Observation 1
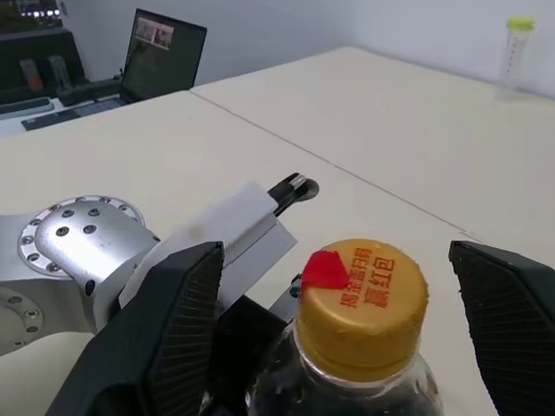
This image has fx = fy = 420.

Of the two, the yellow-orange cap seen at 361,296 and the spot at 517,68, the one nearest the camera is the yellow-orange cap seen at 361,296.
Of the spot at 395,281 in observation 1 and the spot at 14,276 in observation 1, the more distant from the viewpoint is the spot at 14,276 in observation 1.
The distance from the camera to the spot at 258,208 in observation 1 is 14.7 centimetres.
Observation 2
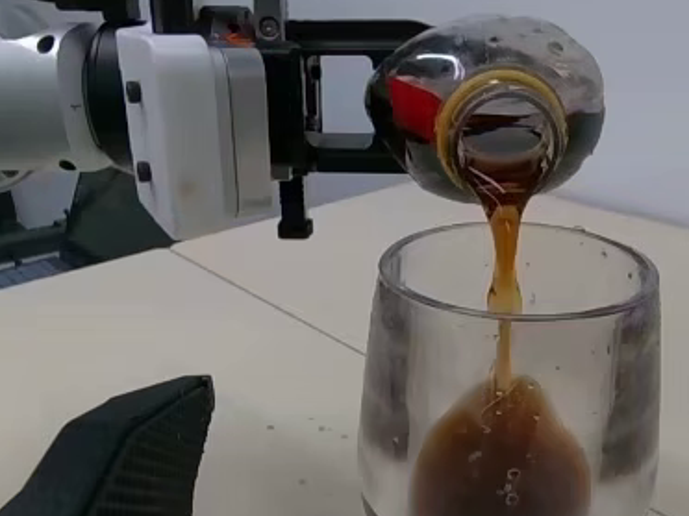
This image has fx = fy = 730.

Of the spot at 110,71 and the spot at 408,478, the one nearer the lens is the spot at 408,478.
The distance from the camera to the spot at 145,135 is 19.5 centimetres.
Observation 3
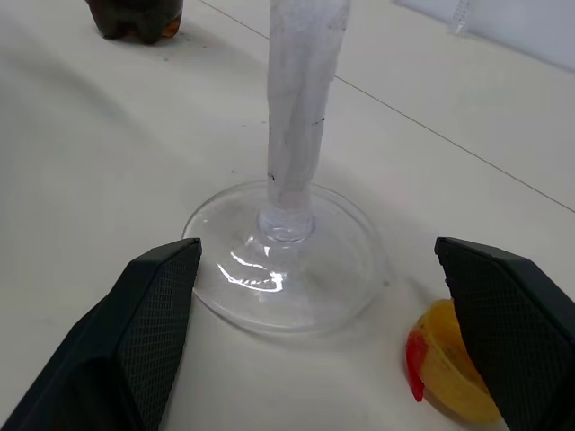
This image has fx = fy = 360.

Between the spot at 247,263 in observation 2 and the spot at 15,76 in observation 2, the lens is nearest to the spot at 15,76 in observation 2.
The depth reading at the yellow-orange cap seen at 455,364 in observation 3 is 9.2 centimetres.
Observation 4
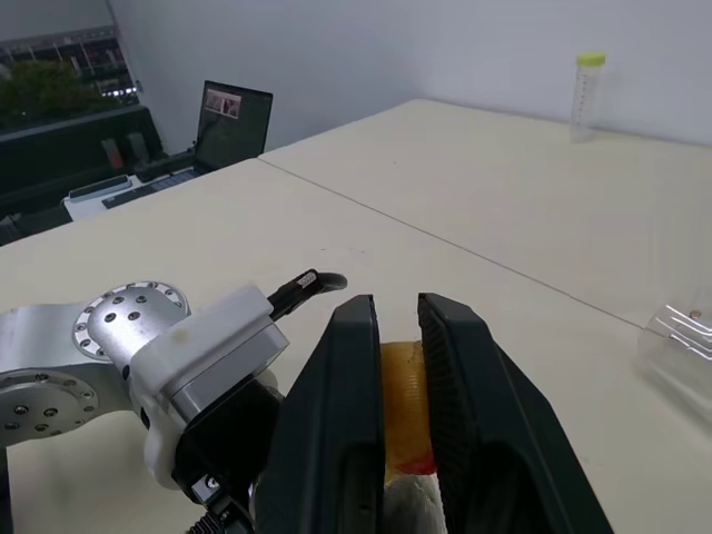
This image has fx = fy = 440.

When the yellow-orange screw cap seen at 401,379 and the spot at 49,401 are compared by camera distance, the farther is the spot at 49,401.
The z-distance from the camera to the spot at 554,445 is 6.1 centimetres.
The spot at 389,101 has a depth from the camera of 88.5 centimetres.
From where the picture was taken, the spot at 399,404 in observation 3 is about 9.1 centimetres away.
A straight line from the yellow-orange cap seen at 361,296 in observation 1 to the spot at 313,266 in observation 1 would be 1.2 centimetres long.
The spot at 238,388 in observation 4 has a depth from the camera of 15.8 centimetres.
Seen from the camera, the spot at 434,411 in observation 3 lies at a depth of 9.1 centimetres.
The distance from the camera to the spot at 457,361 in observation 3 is 9.3 centimetres.
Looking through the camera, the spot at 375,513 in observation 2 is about 17.1 centimetres away.
